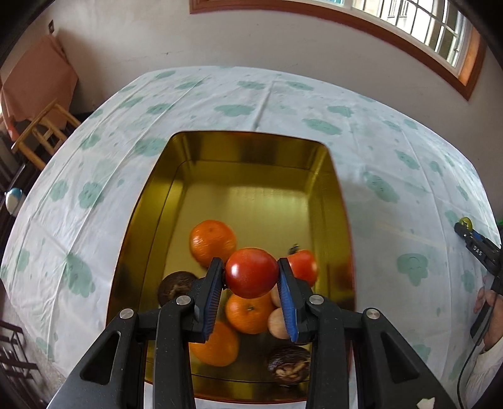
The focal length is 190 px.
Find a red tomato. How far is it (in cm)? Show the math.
Position in the image: (252, 271)
Edge pixels: (225, 273), (278, 273)
Size in pixels = 278 - 225 = 53 px
Physical size: about 3.0 cm
Depth = focal length * physical size / size in pixels = 190 * 3.0 / 53 = 10.8 cm
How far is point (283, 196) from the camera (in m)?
0.21
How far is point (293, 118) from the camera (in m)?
0.30
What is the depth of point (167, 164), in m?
0.19
